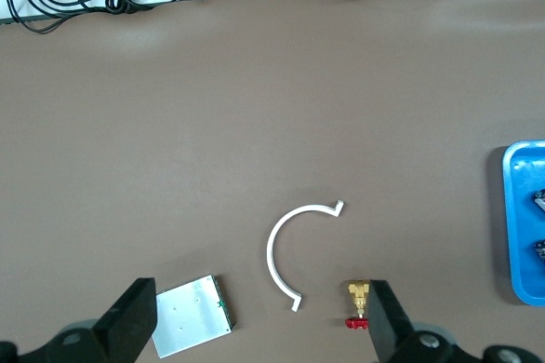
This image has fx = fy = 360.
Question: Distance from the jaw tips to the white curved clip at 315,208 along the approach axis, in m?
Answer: 0.442 metres

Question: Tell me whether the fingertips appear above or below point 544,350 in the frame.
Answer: above

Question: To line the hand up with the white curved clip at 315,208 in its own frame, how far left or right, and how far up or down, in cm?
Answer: right: 6.2 centimetres / down: 5.2 centimetres

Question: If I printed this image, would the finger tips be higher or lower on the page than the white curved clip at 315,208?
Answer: lower

